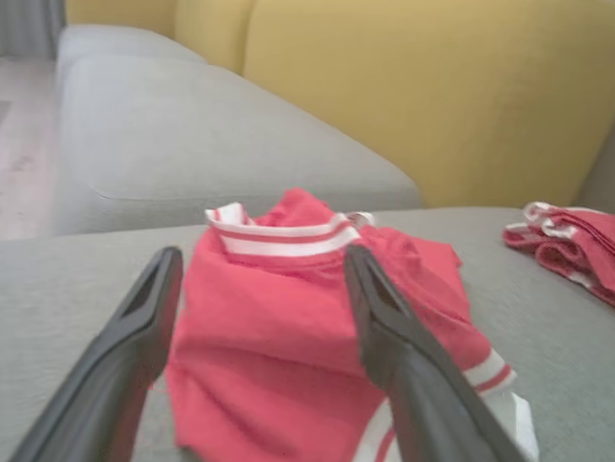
Estimate depth: point (424, 185). (in cm)
75.7

Estimate depth: point (410, 187). (in cm)
70.1

Work out how far point (207, 354) is from the camera's viewpoint. (in cm)
17.5

Need the farther of point (559, 187) and point (214, 442) from the camera.
point (559, 187)

Quick one: point (359, 452) nearer the lens than point (100, 26)? True or false?
True

Give the 3D distance separating point (100, 26) and point (424, 185). (in cm)
199.1

How far is it from point (214, 442) over to point (207, 354)? (in cm)
3.5

